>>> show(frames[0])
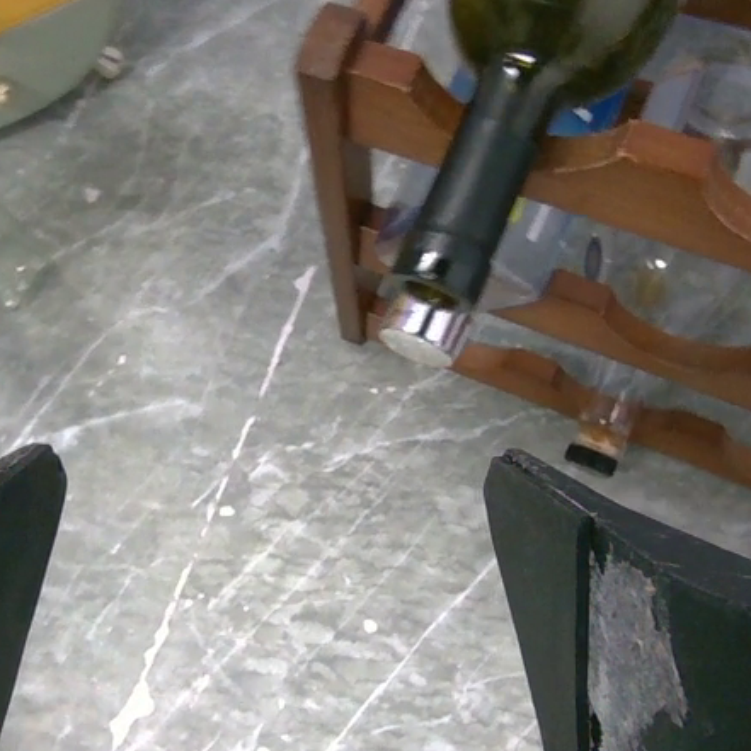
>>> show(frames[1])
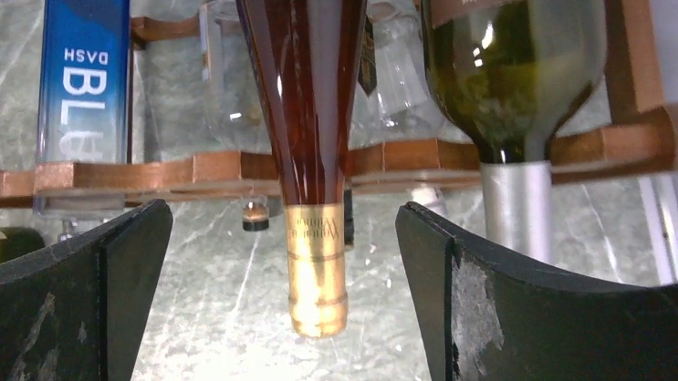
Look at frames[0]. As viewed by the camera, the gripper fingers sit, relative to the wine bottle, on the left.
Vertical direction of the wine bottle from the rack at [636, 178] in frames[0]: up
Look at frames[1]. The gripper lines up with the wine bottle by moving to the right.
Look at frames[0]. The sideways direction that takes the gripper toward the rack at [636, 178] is right.
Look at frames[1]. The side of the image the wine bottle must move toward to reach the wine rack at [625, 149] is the right.
